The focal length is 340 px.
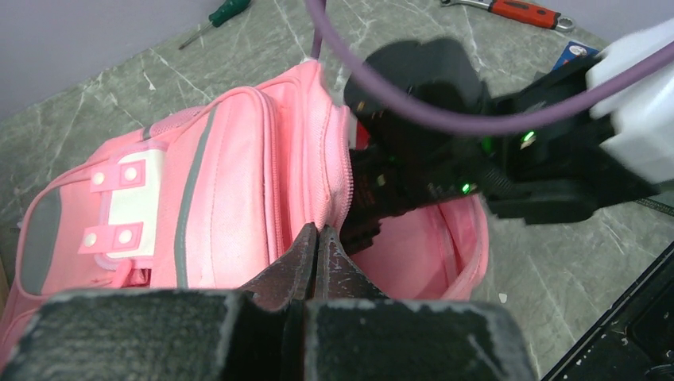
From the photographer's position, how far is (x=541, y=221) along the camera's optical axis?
0.204 metres

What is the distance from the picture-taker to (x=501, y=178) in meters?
0.196

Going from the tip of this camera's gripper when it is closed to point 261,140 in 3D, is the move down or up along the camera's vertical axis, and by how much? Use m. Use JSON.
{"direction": "up", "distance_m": 0.047}

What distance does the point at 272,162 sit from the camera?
18.6 centimetres

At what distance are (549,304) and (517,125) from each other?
0.277 m

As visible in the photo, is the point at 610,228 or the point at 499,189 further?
the point at 610,228

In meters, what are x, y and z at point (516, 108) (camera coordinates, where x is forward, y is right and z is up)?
(0.208, 0.110, 0.052)

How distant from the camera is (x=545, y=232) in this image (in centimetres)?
38.8

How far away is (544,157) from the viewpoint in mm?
180

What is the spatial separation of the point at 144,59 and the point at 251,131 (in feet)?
1.606

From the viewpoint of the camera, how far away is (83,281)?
29.8cm

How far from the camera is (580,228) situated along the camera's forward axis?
0.388 m

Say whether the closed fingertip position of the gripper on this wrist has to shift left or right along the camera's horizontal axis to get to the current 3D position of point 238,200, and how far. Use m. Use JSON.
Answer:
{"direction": "left", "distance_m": 0.047}

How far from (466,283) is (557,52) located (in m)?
0.435

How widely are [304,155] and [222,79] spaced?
42.0 cm

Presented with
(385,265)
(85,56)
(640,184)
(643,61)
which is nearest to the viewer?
(643,61)

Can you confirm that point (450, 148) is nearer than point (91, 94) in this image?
Yes

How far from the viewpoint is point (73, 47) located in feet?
1.685

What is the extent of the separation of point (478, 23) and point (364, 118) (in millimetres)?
494

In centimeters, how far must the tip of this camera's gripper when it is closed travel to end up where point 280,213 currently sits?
3.5

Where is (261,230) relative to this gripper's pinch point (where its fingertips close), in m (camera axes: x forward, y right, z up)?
(0.023, -0.031, -0.002)

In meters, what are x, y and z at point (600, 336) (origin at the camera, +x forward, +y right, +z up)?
(0.335, 0.261, -0.143)

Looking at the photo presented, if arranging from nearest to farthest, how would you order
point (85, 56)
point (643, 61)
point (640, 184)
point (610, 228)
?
point (643, 61), point (640, 184), point (610, 228), point (85, 56)

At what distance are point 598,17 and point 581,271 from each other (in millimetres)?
423

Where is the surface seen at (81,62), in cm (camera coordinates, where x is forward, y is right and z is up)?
(53.2, -39.9, 20.5)

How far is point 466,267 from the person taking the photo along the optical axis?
1.002 feet

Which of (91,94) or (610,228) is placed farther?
(91,94)
